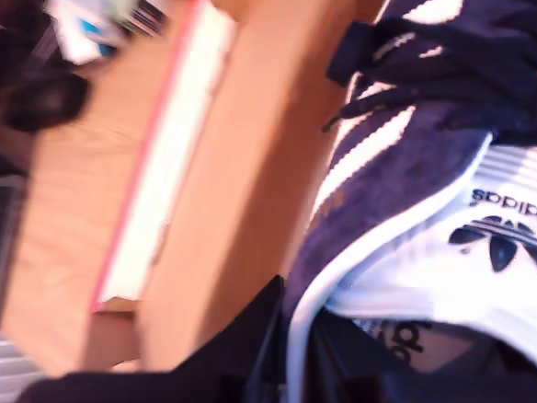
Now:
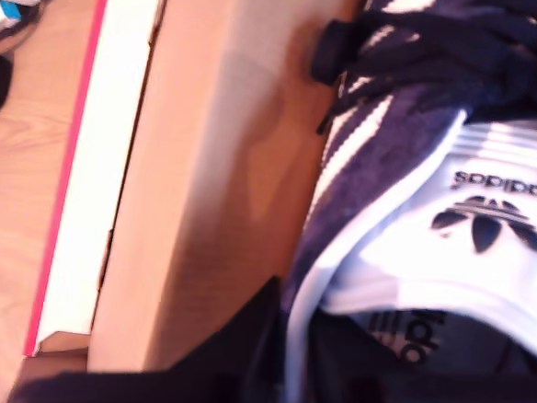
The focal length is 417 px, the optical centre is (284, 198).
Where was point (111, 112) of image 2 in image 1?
[177, 140]
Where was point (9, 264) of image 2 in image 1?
[73, 243]
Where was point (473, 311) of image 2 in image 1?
moved
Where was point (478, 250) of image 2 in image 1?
moved
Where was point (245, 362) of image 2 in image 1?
on the gripper
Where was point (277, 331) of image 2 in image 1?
on the gripper
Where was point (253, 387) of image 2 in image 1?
on the gripper
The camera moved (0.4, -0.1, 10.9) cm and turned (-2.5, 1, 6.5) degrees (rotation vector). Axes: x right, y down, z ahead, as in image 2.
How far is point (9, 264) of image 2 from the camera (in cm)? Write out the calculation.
In image 1: (73, 243)
Lens distortion: small
With the camera's turn undone = (73, 243) rotated by (2.5, -1, -6.5) degrees = (70, 249)
Disparity in x = 70 - 9 = 61 px
Pixels from centre = 70 - 284 = -214 px
Depth = (focal length × move right - pixels from centre × move ahead) / disparity = (417 × 0.4 - (-214) × 10.9) / 61 = (166.8 - (-2332.6)) / 61 = 2499.4 / 61 = 41.0 cm
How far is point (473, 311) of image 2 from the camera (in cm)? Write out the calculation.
In image 1: it moved, so can't triangulate
Depth ≈ 7.9 cm
